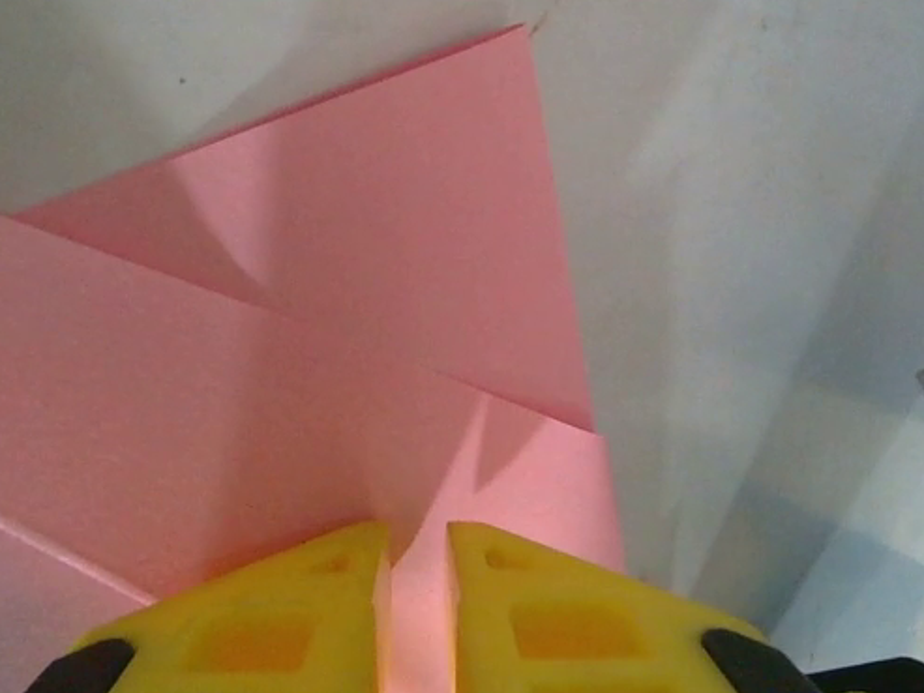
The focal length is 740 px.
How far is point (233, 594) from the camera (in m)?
0.072
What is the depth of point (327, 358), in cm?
8.6
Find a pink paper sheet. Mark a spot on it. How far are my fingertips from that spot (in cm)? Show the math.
Where the fingertips would meet: at (416, 559), depth ≈ 9.4 cm
Pink paper sheet: at (167, 427), depth ≈ 7.7 cm
Ahead = object depth - fingertip depth = 7.7 - 9.4 = -1.7 cm
Right of the fingertips ≈ -2.6 cm
Down from the fingertips ≈ -2.0 cm
Distance = √(ahead² + right² + down²) = √((-1.7)² + (-2.6)² + (-2.0)²) = 3.7 cm
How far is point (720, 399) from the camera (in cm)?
13.7
